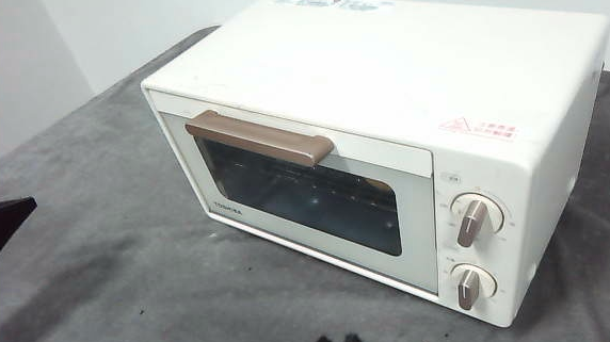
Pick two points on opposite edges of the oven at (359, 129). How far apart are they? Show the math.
Real size: about 26.5 cm
Endpoints: (312, 256), (407, 2)
Apparent size = sqrt((407 - 312)^2 + (256 - 2)^2) = 271 px
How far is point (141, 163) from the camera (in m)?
0.727
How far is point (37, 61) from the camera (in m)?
1.313
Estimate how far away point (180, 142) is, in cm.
50.0
